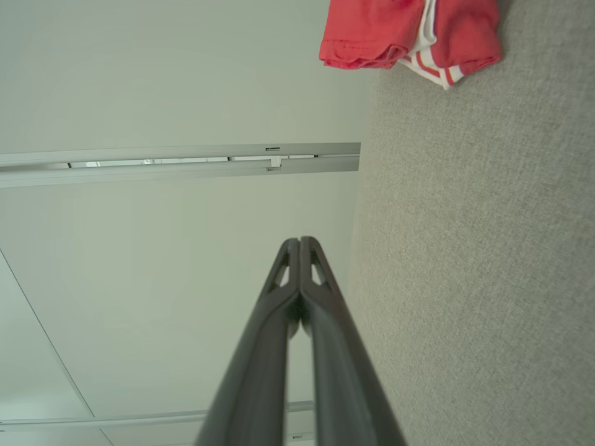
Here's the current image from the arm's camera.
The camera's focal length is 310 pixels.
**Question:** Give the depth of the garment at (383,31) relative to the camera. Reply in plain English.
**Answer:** From the lens, the garment at (383,31) is about 20.0 centimetres away.

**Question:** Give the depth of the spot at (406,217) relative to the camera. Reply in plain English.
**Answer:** From the lens, the spot at (406,217) is about 27.6 centimetres away.

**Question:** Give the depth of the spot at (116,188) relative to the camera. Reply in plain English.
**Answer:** From the lens, the spot at (116,188) is about 71.8 centimetres away.

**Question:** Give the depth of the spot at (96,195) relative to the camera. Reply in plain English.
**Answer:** From the lens, the spot at (96,195) is about 72.0 centimetres away.

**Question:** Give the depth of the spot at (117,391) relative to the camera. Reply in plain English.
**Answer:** From the lens, the spot at (117,391) is about 103.2 centimetres away.

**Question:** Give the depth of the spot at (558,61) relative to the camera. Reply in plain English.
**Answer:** From the lens, the spot at (558,61) is about 13.1 centimetres away.

